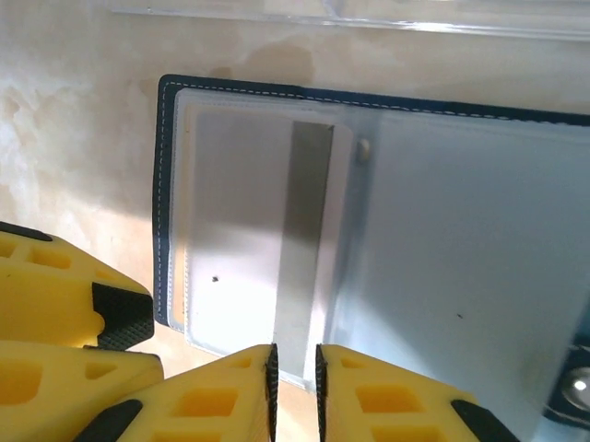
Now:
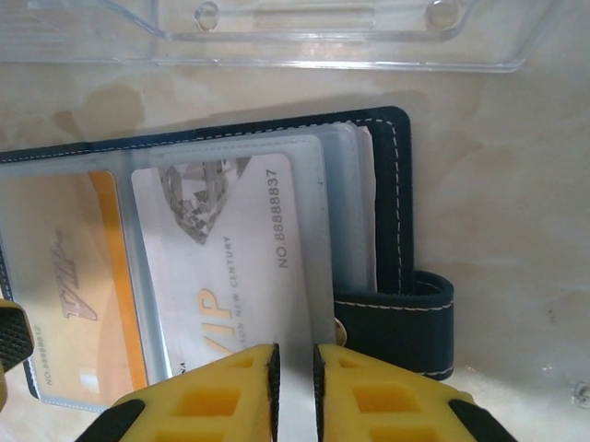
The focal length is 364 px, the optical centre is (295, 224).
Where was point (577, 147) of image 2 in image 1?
out of view
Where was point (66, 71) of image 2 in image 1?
[233, 27]
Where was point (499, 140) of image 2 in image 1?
out of view
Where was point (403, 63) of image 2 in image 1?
out of view
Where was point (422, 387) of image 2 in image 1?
on the gripper
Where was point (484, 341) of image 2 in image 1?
out of view
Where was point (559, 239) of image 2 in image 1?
out of view
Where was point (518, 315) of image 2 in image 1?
out of view
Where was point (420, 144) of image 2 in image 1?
out of view
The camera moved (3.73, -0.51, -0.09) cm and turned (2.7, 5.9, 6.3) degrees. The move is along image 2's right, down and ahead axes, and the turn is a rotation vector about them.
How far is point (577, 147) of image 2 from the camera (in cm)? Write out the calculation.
Match in image 1: out of view, so can't triangulate
Estimated depth ≈ 7.9 cm
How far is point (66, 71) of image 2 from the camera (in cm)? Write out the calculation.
Match in image 1: (233, 27)
Lens distortion: small
Without the rotation = (233, 27) rotated by (-2.7, -5.9, -6.3) degrees = (175, 54)
Parallax in x = 175 - 66 = 109 px
Pixels from centre = 175 - 295 = -120 px
Depth = (focal length × move right - pixels from centre × move ahead) / parallax = (364 × 3.73 - (-120) × (-0.09)) / 109 = (1357.72 - 10.8) / 109 = 1346.92 / 109 = 12.4 cm
